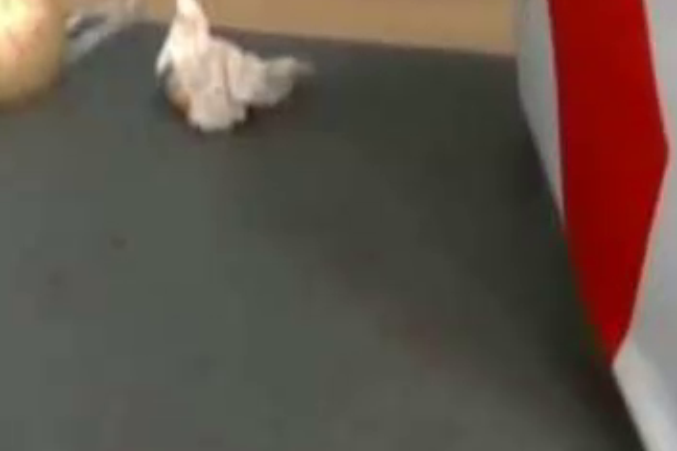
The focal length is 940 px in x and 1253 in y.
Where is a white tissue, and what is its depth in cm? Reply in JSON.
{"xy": [213, 81], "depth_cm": 49.7}
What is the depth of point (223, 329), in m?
0.361
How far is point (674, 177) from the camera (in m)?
0.271
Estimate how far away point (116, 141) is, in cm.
49.0
